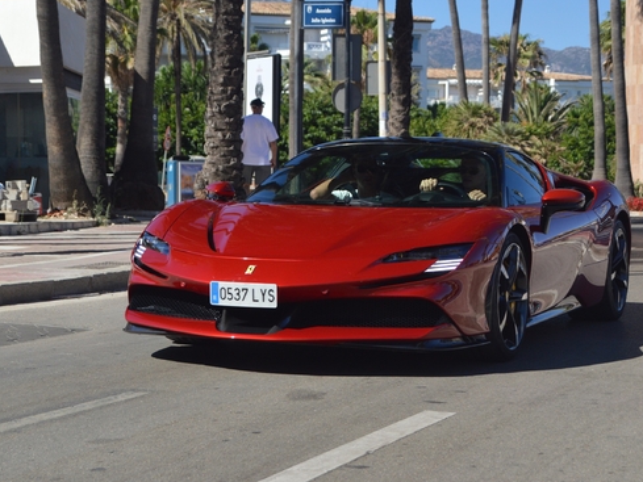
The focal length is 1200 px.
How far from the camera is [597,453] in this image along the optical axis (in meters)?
4.56

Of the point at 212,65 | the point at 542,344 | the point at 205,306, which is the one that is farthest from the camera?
the point at 212,65

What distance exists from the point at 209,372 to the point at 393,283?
3.67 feet

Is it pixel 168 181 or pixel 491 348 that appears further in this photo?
pixel 168 181

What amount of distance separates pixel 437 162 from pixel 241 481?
12.2 ft

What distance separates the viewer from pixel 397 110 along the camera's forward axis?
23.7 meters

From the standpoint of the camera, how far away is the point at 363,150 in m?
7.70

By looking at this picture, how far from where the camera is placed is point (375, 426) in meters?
4.99

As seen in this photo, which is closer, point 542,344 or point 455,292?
point 455,292

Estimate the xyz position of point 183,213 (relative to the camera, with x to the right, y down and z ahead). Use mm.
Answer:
(-791, -158, 6890)

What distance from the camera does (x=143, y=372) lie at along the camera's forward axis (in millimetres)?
6370

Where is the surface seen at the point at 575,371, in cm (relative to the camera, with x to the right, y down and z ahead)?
(137, 70, 648)

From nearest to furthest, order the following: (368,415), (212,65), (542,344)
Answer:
(368,415)
(542,344)
(212,65)

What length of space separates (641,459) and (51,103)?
50.4ft

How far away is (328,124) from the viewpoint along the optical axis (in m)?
60.9

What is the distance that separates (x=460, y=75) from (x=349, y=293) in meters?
43.1

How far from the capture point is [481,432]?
16.0ft

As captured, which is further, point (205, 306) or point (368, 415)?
point (205, 306)

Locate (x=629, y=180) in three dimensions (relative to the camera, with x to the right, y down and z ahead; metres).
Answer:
(8.81, -1.73, 34.20)

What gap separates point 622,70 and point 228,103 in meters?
20.6

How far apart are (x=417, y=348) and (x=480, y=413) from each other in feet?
2.51

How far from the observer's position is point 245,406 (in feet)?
17.7

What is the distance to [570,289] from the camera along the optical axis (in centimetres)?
793
